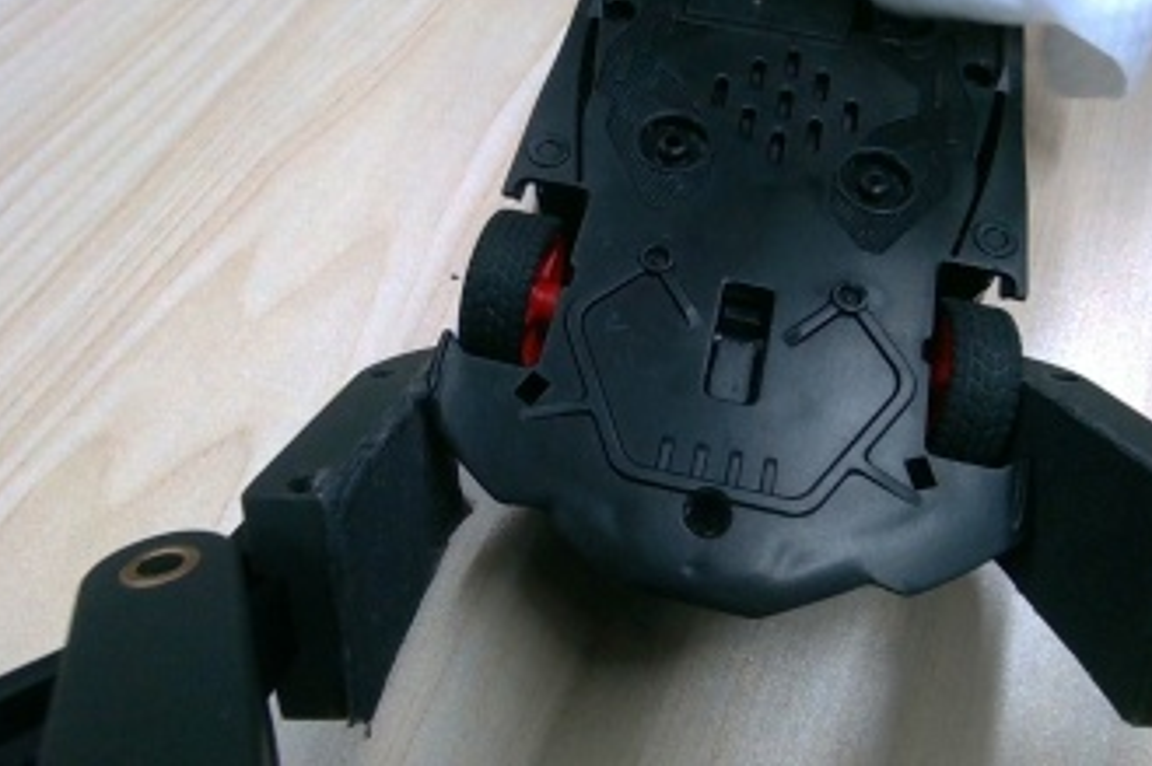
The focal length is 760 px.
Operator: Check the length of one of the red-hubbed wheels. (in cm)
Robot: Looks like 1.6 centimetres.
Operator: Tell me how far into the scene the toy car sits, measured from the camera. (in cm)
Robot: 8.2 centimetres from the camera.
